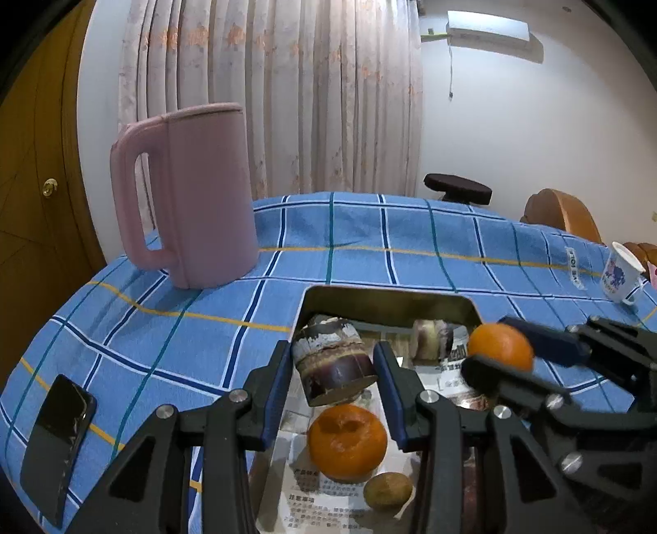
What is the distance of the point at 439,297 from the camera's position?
8.02 inches

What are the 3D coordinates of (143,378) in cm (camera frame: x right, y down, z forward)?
(-16.7, 8.4, 16.7)

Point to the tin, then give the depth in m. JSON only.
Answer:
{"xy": [388, 296], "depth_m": 0.212}

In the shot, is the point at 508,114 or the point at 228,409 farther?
the point at 508,114

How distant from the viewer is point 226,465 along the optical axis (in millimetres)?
48

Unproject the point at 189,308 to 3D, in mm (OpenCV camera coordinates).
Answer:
(-157, 28, 249)

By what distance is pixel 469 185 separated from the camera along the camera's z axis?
180.1cm

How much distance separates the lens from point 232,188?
256 mm

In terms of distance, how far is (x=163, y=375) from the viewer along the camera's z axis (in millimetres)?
174

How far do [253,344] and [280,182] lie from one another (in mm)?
1094

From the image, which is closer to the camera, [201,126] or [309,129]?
[201,126]

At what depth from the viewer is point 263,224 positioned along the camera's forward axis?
386mm

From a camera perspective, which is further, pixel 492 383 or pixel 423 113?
pixel 423 113

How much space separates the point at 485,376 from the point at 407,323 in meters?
0.14

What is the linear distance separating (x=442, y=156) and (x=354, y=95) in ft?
4.51

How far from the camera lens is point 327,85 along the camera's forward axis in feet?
3.32

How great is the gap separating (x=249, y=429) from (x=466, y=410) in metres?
0.07

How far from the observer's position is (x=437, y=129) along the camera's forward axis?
79.36 inches
